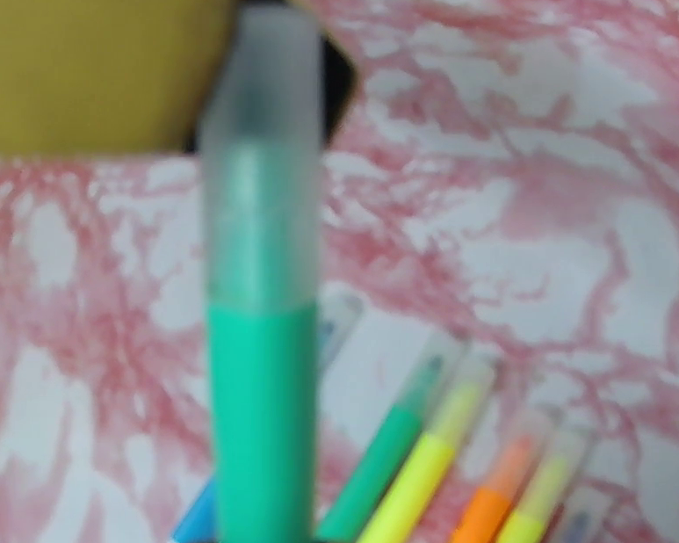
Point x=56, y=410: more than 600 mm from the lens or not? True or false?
false
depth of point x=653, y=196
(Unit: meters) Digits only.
0.252
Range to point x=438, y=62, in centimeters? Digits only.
33.6
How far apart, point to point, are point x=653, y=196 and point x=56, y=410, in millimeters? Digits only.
329
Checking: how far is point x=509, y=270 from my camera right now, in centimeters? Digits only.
25.6
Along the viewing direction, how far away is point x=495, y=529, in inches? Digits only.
7.6
